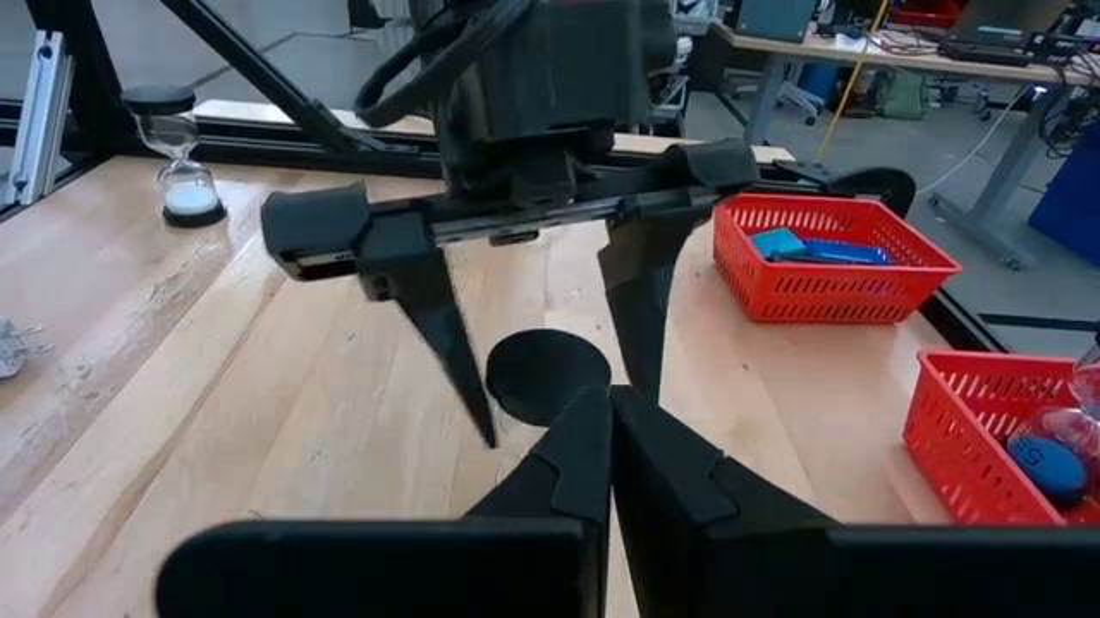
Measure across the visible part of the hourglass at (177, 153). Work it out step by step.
Actual size ≈ 10.6 cm
Opposite edges: (155, 86), (201, 226)
Size in the image = √((201 − 155)² + (226 − 86)²) = 147 px
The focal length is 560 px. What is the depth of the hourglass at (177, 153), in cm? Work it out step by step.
Depth = focal length × actual size ÷ size in the image = 560 × 10.6 ÷ 147 = 40.4 cm
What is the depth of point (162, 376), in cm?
31.5
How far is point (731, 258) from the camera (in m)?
0.424
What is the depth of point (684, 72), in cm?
200.0
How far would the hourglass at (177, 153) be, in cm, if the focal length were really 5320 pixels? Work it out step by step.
Depth = focal length × actual size ÷ size in the image = 5320 × 10.6 ÷ 147 = 383.6 cm
